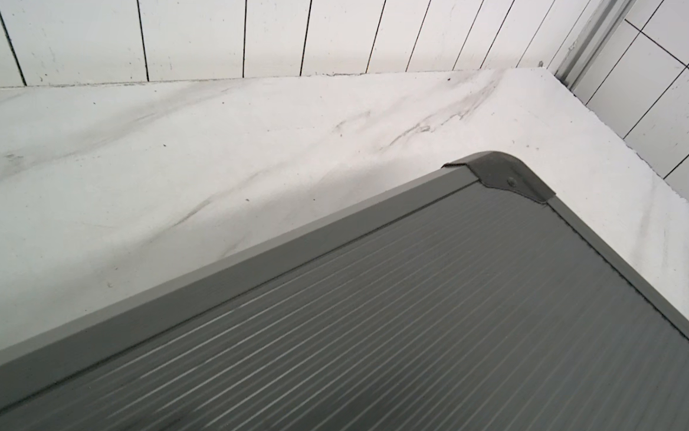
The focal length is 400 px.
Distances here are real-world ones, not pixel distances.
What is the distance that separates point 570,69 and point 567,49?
33mm

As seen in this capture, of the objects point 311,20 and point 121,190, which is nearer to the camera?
point 121,190

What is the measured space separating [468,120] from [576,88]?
0.32m

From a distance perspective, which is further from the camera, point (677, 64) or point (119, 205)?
point (677, 64)

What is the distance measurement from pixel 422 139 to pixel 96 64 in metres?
0.27

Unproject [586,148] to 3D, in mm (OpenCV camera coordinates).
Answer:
(290, -74, 450)

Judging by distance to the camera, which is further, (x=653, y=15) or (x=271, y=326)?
(x=653, y=15)

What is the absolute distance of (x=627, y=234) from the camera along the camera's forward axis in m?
0.37

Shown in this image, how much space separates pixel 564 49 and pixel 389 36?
1.068ft

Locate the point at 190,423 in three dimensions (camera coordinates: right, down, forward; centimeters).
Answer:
(-4.4, 5.6, 11.7)

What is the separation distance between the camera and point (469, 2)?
1.423 feet

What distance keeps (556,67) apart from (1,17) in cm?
63.9

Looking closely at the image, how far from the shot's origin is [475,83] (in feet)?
1.55

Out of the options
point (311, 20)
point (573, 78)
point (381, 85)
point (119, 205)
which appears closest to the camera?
point (119, 205)

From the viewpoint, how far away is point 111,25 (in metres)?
0.30

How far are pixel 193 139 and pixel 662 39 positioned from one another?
0.59 meters

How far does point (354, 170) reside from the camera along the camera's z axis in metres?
0.32

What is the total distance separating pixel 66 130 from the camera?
0.908 ft

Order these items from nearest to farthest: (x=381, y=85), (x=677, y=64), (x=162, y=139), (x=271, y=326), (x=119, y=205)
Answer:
(x=271, y=326)
(x=119, y=205)
(x=162, y=139)
(x=381, y=85)
(x=677, y=64)

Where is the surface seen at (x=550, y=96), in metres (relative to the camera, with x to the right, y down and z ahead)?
(0.277, -0.148, 0.511)

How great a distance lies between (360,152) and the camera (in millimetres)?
339

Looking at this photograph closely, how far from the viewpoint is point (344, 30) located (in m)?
0.39

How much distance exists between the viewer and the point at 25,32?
280 millimetres
